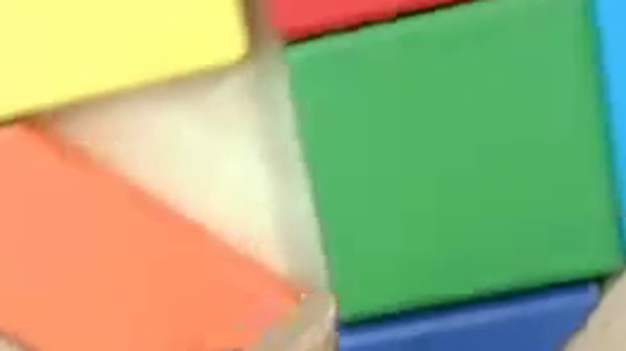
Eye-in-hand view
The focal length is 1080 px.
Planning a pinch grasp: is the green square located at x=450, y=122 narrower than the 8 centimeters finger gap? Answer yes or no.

yes

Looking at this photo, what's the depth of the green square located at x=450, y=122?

0.130 meters

